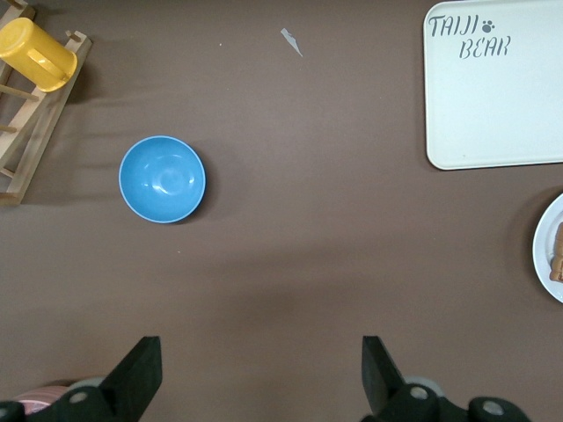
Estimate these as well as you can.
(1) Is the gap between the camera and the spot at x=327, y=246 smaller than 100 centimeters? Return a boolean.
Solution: true
